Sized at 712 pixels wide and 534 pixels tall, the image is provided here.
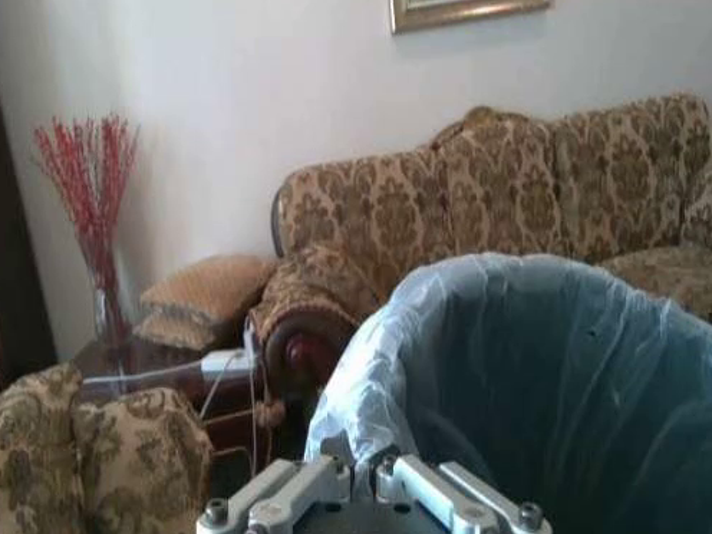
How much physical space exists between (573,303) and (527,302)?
0.097 ft

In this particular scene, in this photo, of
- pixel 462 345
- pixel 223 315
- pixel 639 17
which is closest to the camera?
pixel 462 345

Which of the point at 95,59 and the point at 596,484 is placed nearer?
the point at 596,484

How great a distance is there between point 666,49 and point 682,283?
128.8 cm

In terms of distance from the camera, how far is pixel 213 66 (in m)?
2.20

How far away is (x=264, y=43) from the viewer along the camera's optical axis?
2.23 meters

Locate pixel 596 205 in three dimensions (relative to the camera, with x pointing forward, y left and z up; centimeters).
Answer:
(220.5, -110.3, 20.9)

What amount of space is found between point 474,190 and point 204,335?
127.4 centimetres

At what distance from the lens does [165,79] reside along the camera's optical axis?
217.3 cm

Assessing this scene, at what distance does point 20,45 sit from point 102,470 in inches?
74.63

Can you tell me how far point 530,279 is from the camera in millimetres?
290

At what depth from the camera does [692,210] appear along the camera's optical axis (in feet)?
7.33

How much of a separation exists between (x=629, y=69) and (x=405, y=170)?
4.502ft

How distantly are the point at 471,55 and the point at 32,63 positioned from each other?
6.834ft

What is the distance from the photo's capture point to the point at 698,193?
2.24 meters

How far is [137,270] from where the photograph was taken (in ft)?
7.33

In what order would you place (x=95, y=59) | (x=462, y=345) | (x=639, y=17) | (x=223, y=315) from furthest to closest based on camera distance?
(x=639, y=17)
(x=95, y=59)
(x=223, y=315)
(x=462, y=345)

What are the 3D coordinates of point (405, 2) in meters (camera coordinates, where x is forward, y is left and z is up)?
(2.318, -0.237, 0.963)

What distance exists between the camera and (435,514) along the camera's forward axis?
0.534ft

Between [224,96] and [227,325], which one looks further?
[224,96]

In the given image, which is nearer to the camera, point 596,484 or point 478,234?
point 596,484

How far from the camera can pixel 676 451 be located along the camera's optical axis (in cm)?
26.5

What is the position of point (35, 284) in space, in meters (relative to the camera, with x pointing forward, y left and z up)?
(2.120, 1.516, -0.062)
